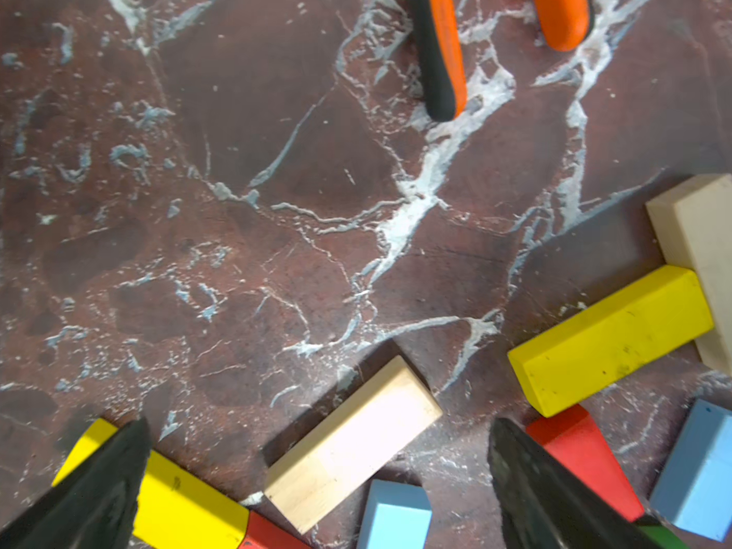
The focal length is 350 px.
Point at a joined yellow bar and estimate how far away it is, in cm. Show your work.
Location: (655, 314)
Opposite edges: (522, 388), (701, 289)
Span in the image = sqrt((701 - 522)^2 + (388 - 289)^2) = 205 px
Real span ≈ 9.4 cm
Distance from the camera = focal length * real span / span in the image = 350 * 9.4 / 205 = 16.0 cm
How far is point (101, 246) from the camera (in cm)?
16.7
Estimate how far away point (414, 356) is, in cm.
17.9
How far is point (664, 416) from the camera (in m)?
0.187
